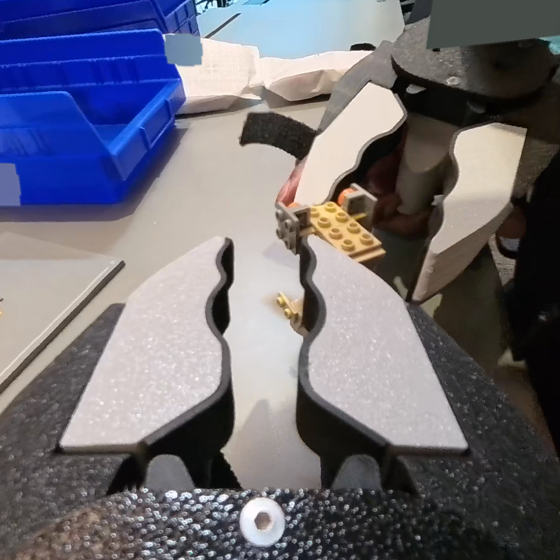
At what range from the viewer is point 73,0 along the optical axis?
0.531m

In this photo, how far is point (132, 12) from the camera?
54.1 centimetres

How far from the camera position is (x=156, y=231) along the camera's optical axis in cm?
30.3

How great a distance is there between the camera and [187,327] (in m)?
0.086

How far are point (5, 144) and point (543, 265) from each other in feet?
1.271

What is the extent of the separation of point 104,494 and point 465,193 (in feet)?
0.515

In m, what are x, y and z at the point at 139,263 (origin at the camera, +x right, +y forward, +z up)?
(-0.108, 0.275, 0.013)

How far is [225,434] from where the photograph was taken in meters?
0.077

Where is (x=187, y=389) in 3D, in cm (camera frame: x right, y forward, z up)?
(-1.8, 7.1, -2.1)

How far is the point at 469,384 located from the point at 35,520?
0.077 metres

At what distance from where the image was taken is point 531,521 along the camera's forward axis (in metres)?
0.055

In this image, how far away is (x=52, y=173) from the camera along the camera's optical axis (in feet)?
1.033

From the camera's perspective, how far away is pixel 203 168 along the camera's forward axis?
14.90 inches

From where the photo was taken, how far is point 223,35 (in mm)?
1076

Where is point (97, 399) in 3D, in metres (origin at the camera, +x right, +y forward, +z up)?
(-0.035, 0.069, -0.022)
